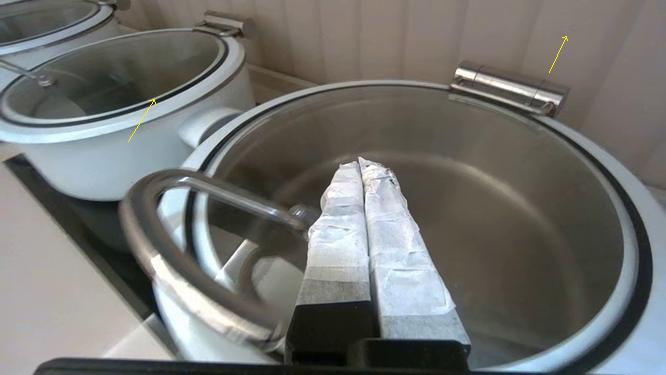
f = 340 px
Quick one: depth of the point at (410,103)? 14.5 inches.
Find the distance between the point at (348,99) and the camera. 14.5 inches.
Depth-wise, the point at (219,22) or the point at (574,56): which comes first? The point at (574,56).
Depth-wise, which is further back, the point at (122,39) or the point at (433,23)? The point at (122,39).
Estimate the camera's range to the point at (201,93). 16.0 inches.
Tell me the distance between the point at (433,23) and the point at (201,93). 11.7 inches.
